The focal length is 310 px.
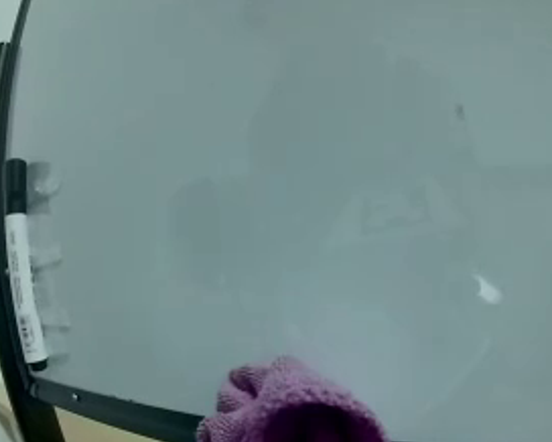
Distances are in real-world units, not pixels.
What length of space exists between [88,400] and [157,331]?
90 millimetres

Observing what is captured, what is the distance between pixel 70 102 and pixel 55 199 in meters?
0.056

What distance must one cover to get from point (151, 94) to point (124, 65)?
3.0cm

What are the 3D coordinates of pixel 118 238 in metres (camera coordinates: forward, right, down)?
(0.138, -0.072, 0.005)

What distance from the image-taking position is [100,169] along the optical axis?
0.484 ft

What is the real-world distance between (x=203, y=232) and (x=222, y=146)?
1.28 inches

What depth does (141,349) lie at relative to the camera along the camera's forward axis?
5.12 inches

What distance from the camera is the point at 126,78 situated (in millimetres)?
145

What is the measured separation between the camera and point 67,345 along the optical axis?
0.522 feet

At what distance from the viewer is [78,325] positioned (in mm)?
153

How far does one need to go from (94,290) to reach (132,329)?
33 mm

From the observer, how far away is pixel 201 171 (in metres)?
0.122

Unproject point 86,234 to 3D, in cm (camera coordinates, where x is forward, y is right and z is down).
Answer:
(15.0, -9.7, 0.2)

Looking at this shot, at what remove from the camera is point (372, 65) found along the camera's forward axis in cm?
10.0

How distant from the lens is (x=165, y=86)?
0.437 feet

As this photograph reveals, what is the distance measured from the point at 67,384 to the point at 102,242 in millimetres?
107

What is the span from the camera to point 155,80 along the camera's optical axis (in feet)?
0.447

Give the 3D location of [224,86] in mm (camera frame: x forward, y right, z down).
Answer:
(122, -20, -52)
